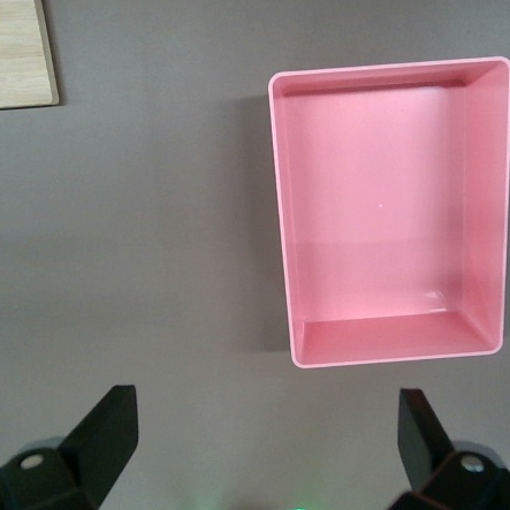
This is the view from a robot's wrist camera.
[INFO] L/R of the pink bin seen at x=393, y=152 w.r.t. gripper: Right.
[INFO] the pink bin vertical alignment error from the gripper axis, hand camera: 11.6 cm up.
